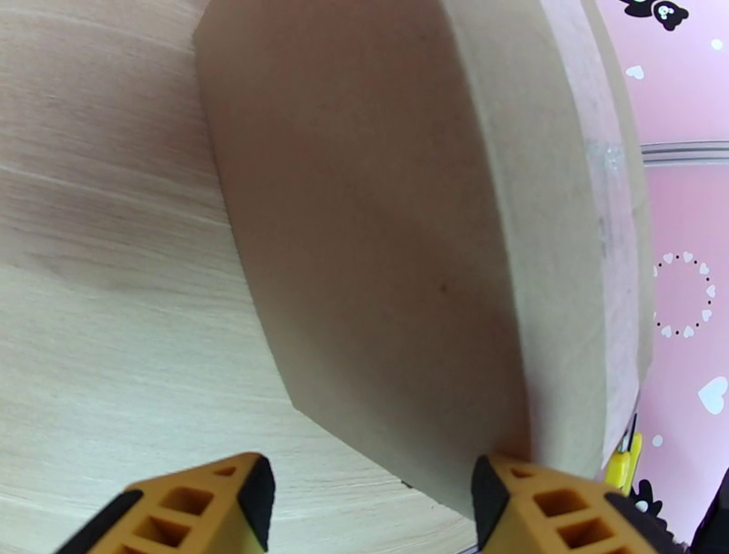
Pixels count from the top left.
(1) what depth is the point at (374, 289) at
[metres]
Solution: 0.108 metres.
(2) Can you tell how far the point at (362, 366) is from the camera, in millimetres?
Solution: 130 millimetres.
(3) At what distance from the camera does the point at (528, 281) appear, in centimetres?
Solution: 7.2 centimetres.
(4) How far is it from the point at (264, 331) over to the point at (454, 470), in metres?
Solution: 0.130 metres.
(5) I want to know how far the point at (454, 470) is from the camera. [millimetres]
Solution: 108 millimetres.
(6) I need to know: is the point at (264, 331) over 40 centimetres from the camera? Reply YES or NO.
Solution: NO.
